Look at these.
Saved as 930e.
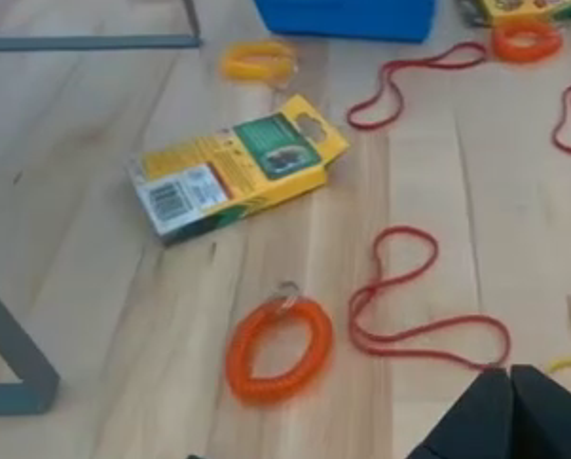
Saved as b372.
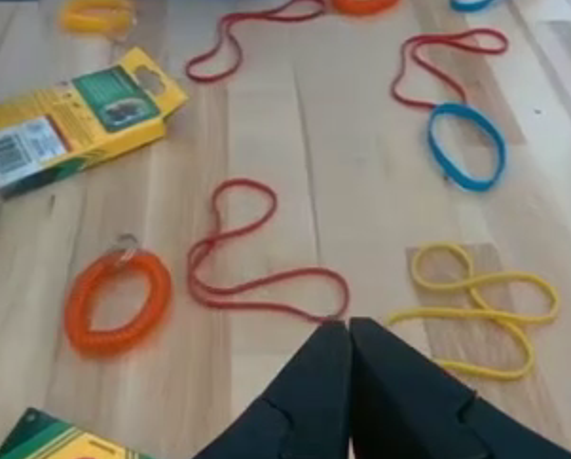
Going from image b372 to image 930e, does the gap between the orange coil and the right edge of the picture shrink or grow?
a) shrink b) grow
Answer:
a
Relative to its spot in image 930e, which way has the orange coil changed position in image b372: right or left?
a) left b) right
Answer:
a
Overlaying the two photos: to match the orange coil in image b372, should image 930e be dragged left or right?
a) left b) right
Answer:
a
